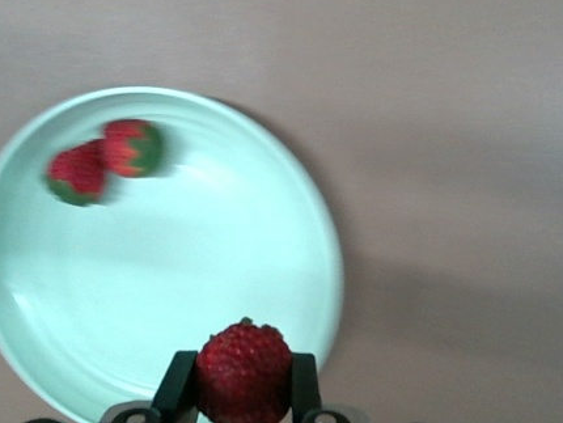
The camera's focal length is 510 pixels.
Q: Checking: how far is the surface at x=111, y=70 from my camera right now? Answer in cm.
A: From where the picture was taken, the surface at x=111, y=70 is about 27.2 centimeters away.
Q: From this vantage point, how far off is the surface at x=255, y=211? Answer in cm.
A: The distance from the camera to the surface at x=255, y=211 is 27.1 centimeters.
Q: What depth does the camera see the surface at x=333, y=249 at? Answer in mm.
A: The surface at x=333, y=249 has a depth from the camera of 256 millimeters.
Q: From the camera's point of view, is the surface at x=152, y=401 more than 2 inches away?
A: yes
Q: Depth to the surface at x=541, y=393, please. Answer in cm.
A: The estimated depth of the surface at x=541, y=393 from the camera is 28.6 centimeters.
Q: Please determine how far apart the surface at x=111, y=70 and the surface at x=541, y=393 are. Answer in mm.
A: Measured in 3D, the distance from the surface at x=111, y=70 to the surface at x=541, y=393 is 298 millimeters.
